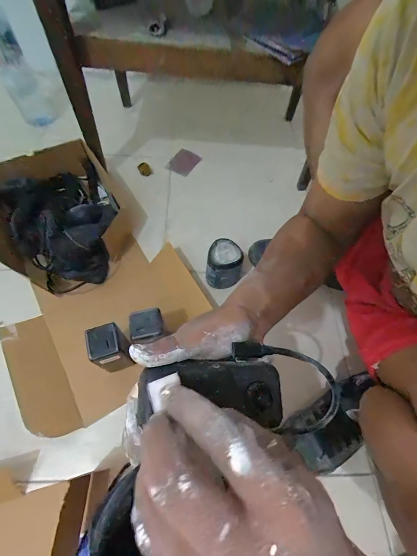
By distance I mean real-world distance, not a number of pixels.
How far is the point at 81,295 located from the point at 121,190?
1.295 ft

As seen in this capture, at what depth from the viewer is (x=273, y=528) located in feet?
0.344

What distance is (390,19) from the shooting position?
0.663 ft

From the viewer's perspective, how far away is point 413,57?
197mm

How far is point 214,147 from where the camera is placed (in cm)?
94.1

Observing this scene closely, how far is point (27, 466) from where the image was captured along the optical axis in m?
0.475

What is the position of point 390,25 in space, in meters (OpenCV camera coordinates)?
(0.140, -0.193, 0.203)

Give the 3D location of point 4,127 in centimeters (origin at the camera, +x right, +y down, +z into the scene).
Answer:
(-78.8, -57.9, 102.1)

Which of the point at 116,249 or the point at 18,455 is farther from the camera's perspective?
the point at 116,249

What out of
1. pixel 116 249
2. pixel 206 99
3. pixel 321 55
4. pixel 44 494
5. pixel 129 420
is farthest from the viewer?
pixel 206 99

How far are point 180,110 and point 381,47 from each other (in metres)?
0.790

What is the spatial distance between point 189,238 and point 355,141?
711 mm

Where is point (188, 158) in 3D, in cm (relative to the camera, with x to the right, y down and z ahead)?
(-6.5, -38.8, 86.0)

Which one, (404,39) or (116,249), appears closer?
(404,39)

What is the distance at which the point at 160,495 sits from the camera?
0.107 m

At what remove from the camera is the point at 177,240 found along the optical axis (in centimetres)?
92.7

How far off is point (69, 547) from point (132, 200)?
2.700ft

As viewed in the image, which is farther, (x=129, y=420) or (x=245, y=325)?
(x=245, y=325)

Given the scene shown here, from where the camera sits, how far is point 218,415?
13.6cm

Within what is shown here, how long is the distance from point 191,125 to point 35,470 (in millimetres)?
1035

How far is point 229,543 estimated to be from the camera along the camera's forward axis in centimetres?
10.1

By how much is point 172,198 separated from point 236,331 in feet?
2.310

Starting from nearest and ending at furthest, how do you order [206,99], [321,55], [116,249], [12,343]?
[321,55] < [12,343] < [116,249] < [206,99]
